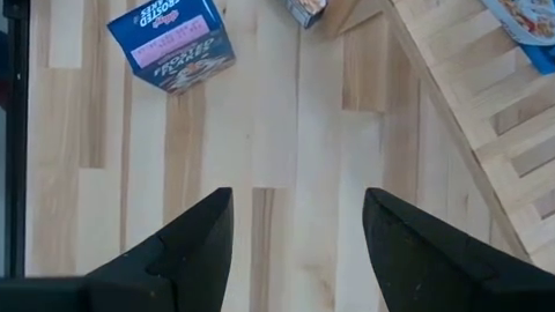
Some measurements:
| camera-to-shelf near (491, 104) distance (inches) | 8.2 |
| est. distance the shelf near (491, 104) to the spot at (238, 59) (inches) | 9.2 |
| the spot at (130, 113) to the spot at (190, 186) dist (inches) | 3.7 |
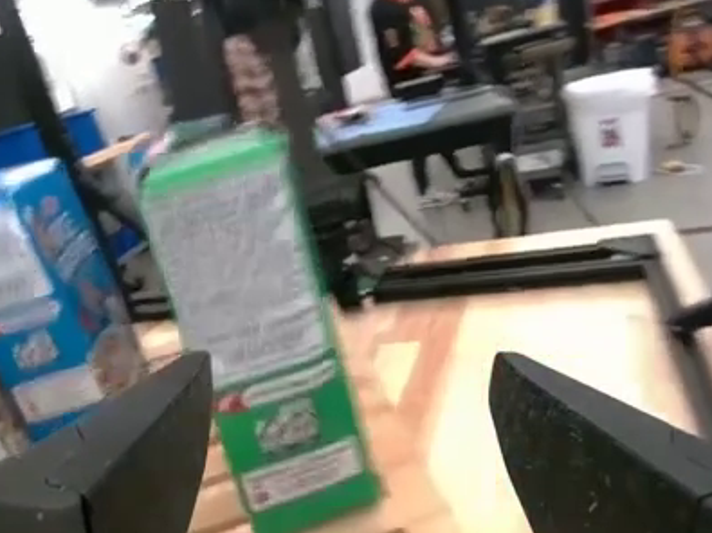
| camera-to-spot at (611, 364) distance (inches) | 21.1 |
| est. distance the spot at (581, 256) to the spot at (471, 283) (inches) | 5.0 |
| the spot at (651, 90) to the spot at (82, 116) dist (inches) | 108.8 |
